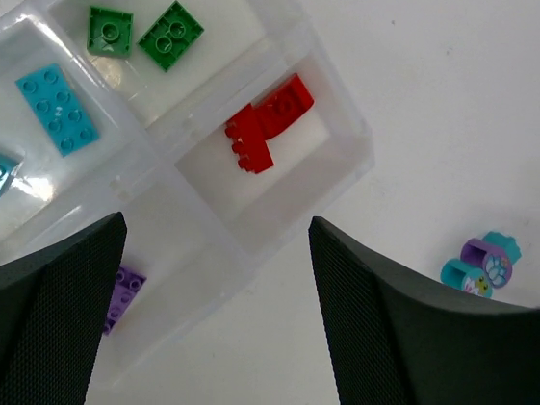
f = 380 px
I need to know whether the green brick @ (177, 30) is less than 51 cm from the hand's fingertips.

Yes.

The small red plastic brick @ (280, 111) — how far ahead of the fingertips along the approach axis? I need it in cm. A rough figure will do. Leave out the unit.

18

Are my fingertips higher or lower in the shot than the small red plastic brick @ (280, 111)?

Lower.

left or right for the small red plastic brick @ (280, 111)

right

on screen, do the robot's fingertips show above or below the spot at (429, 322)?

Above.

